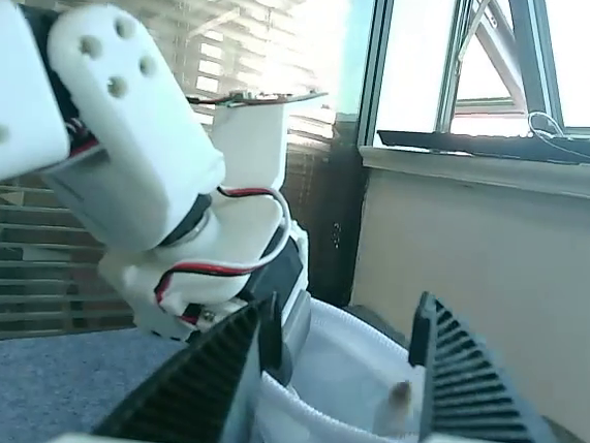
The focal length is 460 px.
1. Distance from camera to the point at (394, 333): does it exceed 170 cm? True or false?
False.
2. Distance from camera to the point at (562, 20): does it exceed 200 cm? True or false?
False.
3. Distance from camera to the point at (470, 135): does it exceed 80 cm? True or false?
False.
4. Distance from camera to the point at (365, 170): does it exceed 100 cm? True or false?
False.
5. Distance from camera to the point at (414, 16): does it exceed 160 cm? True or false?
False.
